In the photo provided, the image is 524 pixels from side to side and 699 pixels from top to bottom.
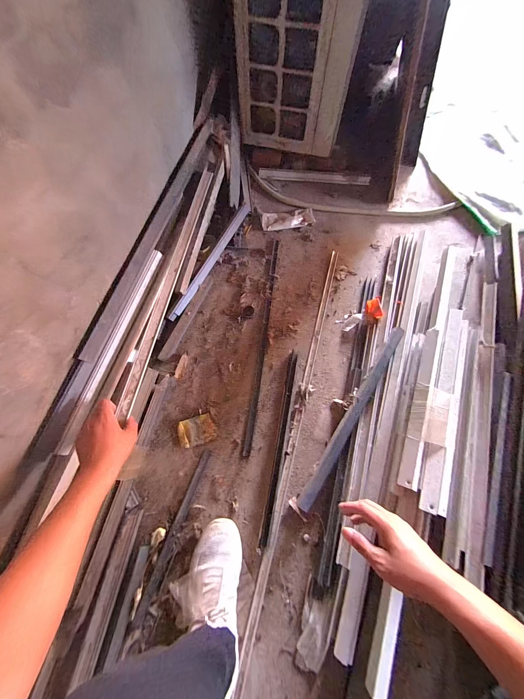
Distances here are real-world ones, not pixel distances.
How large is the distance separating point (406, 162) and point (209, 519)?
4.754 feet

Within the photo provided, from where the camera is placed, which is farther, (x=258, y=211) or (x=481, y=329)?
(x=258, y=211)

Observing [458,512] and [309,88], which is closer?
[458,512]

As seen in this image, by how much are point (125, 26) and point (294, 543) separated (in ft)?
3.653

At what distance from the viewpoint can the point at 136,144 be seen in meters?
0.577

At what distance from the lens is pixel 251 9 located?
64.9cm

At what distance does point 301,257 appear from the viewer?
0.867 m

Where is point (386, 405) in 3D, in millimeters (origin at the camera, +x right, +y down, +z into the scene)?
(320, 144, 656)

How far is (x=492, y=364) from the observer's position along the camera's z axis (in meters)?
0.609

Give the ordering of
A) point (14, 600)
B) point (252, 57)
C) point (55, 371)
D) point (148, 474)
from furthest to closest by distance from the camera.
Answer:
1. point (252, 57)
2. point (148, 474)
3. point (55, 371)
4. point (14, 600)

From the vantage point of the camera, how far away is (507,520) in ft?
1.601

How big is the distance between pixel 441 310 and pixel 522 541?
0.514 meters

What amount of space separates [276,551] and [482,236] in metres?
1.215

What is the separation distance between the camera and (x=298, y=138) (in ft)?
2.902

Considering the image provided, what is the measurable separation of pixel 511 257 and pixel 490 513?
2.220ft

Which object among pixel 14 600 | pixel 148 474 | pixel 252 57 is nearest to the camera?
pixel 14 600

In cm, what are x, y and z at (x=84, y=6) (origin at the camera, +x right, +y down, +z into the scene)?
(-28.4, -55.1, 40.8)

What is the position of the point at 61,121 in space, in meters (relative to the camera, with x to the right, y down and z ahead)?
(-0.318, -0.361, 0.402)

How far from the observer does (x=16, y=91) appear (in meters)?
0.338

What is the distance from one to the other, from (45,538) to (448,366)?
789 millimetres

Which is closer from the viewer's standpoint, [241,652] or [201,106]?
[241,652]

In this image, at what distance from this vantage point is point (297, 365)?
2.350 ft

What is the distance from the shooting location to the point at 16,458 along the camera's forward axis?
0.449 m
